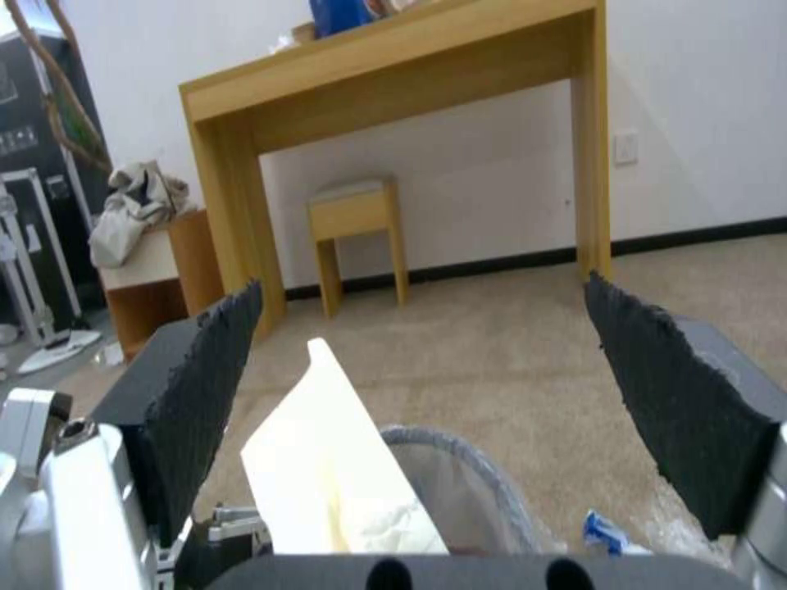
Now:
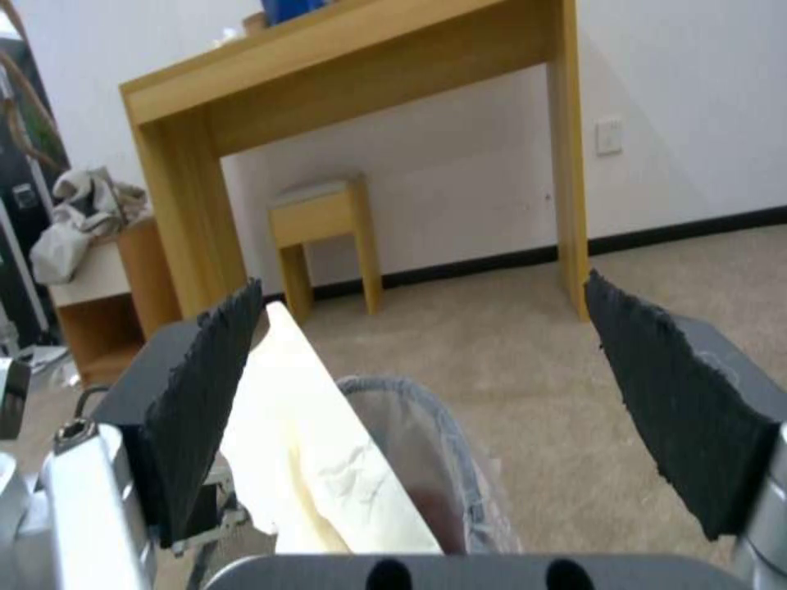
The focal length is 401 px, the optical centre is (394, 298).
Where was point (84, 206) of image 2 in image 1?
[139, 196]
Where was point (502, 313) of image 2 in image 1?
[528, 306]
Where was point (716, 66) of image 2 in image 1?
[726, 87]
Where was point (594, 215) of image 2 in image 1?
[611, 220]
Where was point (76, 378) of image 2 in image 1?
[120, 358]
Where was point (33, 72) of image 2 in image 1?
[72, 69]
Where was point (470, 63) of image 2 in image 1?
[500, 76]
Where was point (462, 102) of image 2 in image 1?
[490, 111]
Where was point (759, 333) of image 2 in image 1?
[767, 325]
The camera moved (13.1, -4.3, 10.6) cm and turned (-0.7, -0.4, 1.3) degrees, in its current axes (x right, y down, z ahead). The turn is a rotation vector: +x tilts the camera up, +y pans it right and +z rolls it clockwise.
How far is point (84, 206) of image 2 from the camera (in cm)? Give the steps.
Match in image 1: (139, 196)
Lens distortion: small, but non-square pixels can throw off triangulation
Estimated depth ≈ 140.8 cm
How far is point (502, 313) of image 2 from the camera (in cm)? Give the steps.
Match in image 1: (528, 306)
Lens distortion: small
Without the rotation = (528, 306) rotated by (0.7, 0.4, -1.3) degrees = (531, 298)
Shift in x = 531 − 502 = 29 px
Pixels from centre = 531 − 394 = 137 px
Depth = (focal length × move right − pixels from centre × move ahead) / shift = (401 × 13.1 − 137 × 10.6) / 29 = (5253.1 − 1452.2) / 29 = 3800.9 / 29 = 131.1 cm
